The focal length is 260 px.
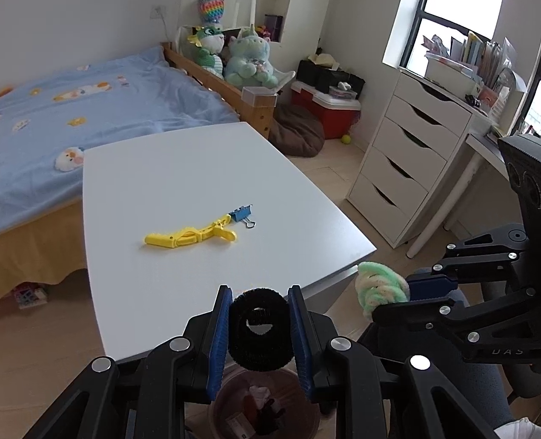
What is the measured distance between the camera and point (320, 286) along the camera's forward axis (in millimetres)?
331

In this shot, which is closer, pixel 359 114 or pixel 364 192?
pixel 364 192

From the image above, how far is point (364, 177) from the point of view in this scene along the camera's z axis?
1.13m

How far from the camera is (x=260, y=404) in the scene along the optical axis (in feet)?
1.69

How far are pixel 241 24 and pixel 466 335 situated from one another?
1.67 metres

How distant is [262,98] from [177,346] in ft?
1.86

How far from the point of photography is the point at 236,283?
26.4 cm

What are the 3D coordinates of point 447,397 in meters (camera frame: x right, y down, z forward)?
(0.051, 0.049, 0.048)

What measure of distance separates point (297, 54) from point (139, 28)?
3.390ft

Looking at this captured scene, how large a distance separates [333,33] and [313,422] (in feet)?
7.00

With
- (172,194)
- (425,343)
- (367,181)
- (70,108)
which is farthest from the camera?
(367,181)

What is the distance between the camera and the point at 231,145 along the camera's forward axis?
465mm

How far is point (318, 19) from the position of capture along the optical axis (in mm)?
1391

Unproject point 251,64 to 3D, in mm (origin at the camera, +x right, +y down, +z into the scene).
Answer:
(-82, -738, 1087)

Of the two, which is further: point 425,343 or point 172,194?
point 172,194

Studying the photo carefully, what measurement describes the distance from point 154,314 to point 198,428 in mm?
495

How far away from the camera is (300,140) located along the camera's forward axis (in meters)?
1.44

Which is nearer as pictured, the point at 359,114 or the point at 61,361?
the point at 61,361

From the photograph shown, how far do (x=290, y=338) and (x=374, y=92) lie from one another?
1.80 m

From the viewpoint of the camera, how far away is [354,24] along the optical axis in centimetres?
137.4

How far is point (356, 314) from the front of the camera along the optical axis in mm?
808

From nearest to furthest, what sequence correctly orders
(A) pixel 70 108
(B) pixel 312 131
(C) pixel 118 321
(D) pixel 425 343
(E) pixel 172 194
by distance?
(C) pixel 118 321
(D) pixel 425 343
(E) pixel 172 194
(A) pixel 70 108
(B) pixel 312 131

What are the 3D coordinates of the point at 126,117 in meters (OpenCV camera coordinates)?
(-0.421, -0.308, 0.650)
